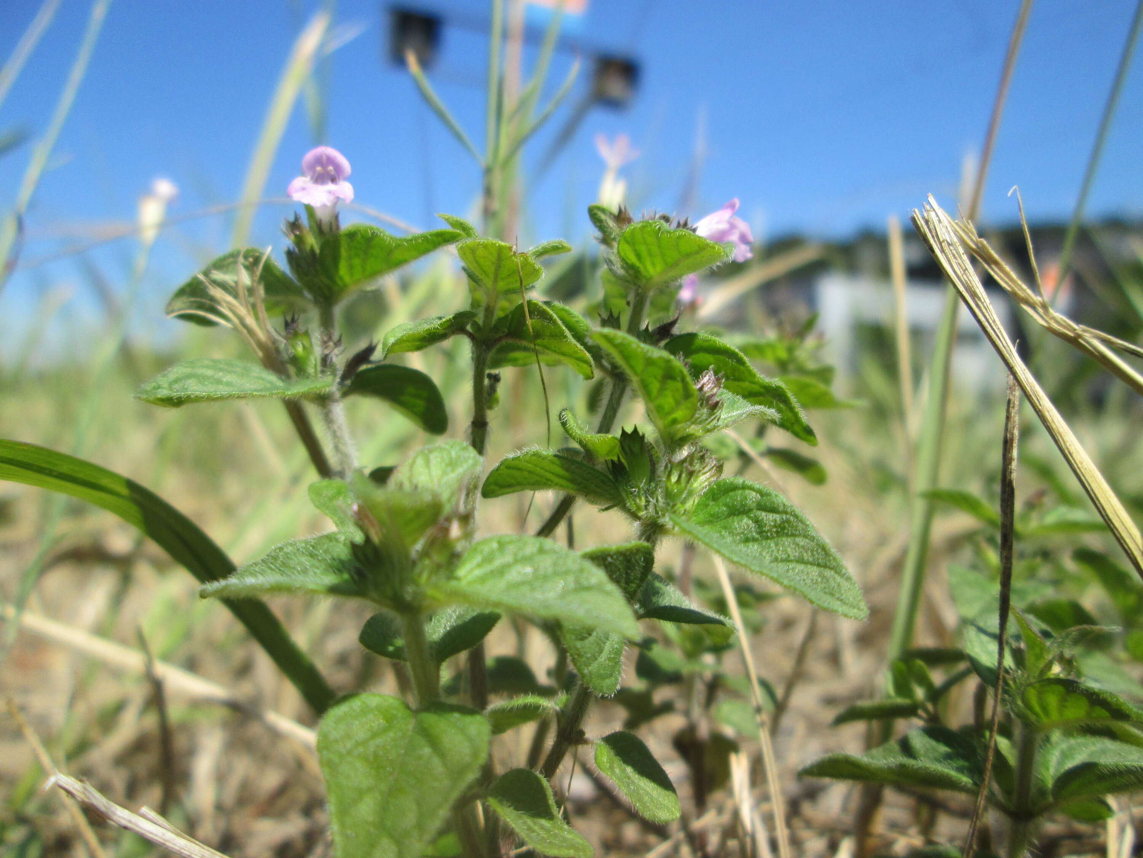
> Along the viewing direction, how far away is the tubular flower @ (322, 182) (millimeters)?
140
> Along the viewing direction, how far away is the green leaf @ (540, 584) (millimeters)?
101
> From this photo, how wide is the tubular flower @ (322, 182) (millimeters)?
9
